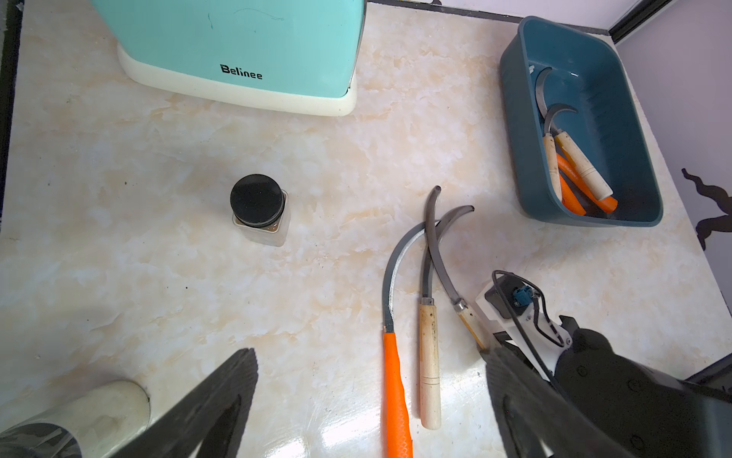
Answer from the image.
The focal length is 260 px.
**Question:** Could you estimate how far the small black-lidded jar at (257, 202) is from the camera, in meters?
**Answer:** 0.216 meters

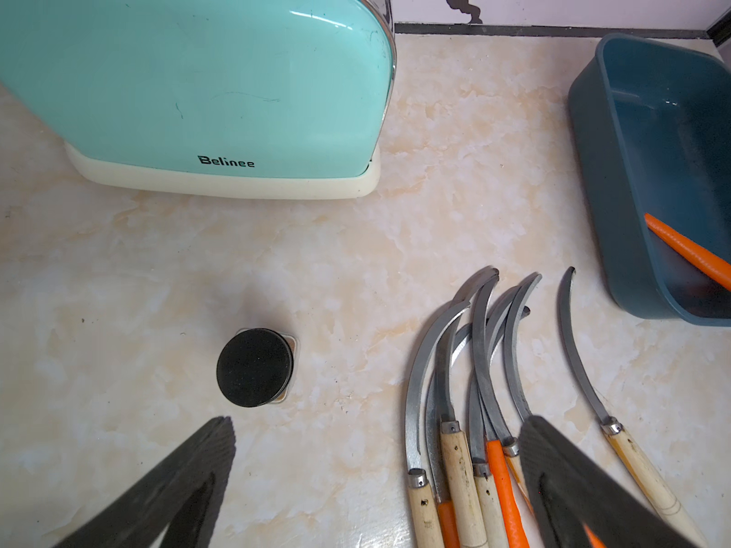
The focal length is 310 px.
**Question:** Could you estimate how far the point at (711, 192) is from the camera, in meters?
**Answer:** 0.431 meters

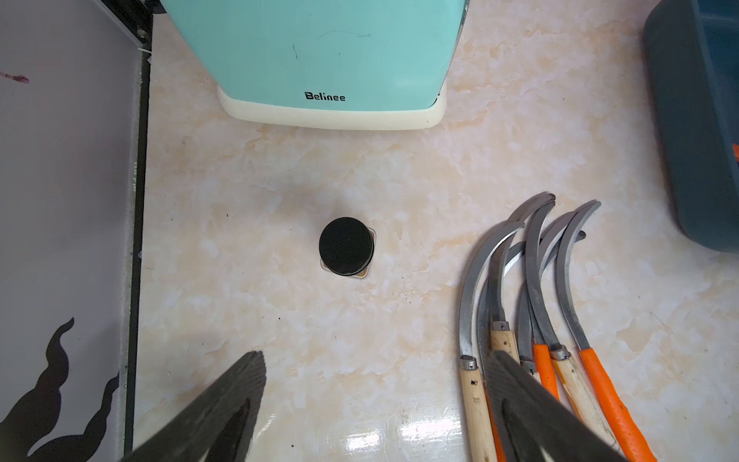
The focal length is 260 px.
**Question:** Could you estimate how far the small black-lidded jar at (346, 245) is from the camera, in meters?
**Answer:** 0.198 meters

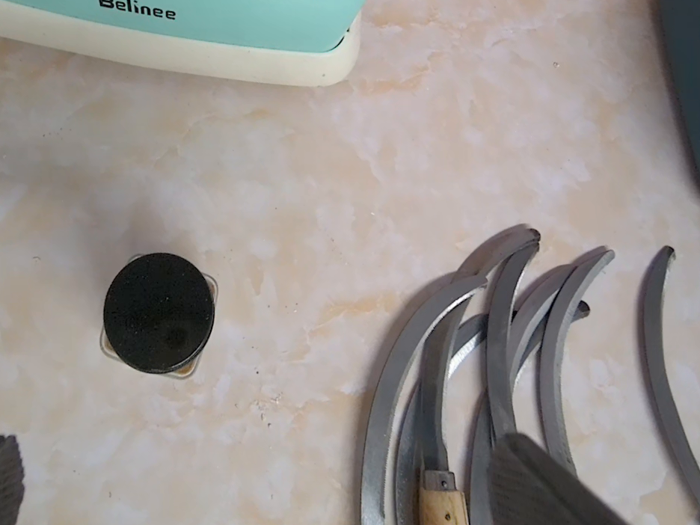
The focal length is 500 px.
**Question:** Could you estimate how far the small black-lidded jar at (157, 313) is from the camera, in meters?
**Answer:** 0.184 meters

